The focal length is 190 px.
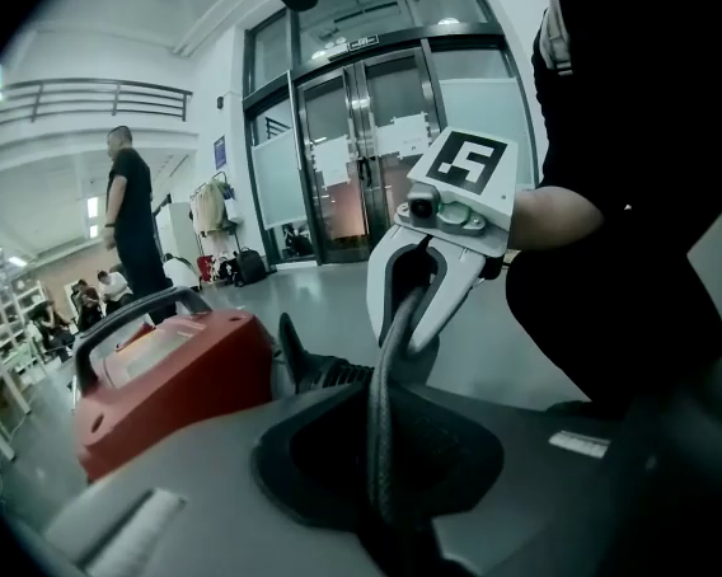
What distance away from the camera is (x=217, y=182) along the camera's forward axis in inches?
80.84

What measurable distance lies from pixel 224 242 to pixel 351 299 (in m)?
2.44

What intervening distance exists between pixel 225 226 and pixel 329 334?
2237 mm

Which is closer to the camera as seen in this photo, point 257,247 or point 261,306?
point 261,306

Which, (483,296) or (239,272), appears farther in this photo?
(239,272)

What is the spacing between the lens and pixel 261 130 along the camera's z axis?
2237 millimetres

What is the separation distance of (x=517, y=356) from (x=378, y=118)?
2459 mm

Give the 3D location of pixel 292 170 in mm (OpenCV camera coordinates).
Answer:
(-921, -1565, 2279)

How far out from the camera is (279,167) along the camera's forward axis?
2.32 metres

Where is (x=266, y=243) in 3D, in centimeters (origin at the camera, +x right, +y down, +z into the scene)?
(-146.5, -69.6, 279.1)

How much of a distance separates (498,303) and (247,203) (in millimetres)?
3142

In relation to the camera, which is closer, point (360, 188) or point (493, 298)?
point (493, 298)

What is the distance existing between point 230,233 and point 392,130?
2.52 m

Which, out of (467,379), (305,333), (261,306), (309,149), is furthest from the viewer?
(309,149)

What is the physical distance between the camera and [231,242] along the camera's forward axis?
8.451 ft

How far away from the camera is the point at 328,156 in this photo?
2.05m

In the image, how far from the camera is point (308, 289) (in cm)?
175.1

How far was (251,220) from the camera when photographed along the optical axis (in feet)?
8.31

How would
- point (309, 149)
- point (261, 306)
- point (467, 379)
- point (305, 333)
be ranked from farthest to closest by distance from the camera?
point (309, 149) > point (261, 306) > point (305, 333) > point (467, 379)

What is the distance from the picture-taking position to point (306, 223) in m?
2.53

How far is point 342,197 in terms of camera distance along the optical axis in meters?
2.20

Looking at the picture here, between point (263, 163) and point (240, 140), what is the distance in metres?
0.53

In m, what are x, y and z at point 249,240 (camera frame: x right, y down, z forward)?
(-1.629, -0.696, 2.581)
